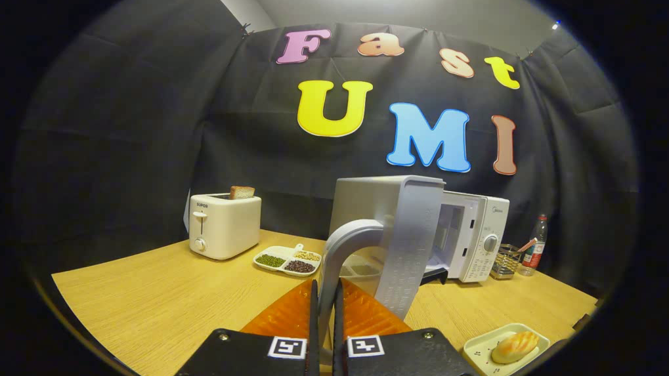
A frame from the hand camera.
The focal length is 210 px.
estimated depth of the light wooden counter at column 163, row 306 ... 19.1 cm
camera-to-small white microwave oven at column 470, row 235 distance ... 40.9 cm
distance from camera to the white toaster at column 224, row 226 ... 43.0 cm
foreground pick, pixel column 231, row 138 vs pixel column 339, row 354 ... pixel column 339, row 354
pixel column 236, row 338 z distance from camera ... 5.6 cm
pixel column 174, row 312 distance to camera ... 19.0 cm
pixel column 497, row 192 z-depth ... 69.4 cm
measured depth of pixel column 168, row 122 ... 62.9 cm
